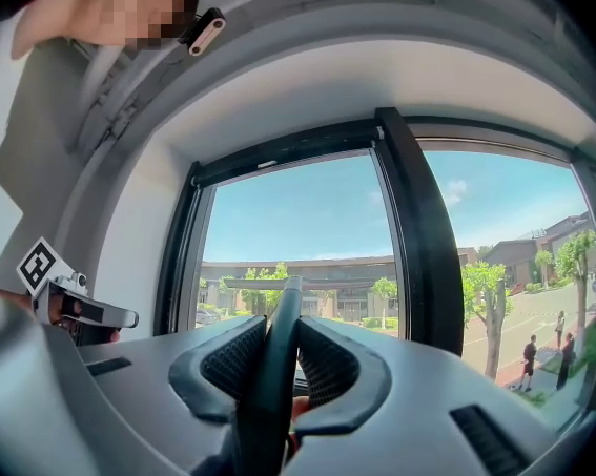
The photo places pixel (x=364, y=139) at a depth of 48 cm.
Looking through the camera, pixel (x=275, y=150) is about 55 cm away.
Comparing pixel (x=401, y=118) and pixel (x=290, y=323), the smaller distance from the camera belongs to pixel (x=290, y=323).
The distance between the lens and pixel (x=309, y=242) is 56 cm.
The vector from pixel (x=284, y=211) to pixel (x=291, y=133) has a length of 34 cm.
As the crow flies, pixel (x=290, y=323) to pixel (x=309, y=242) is 46 cm.
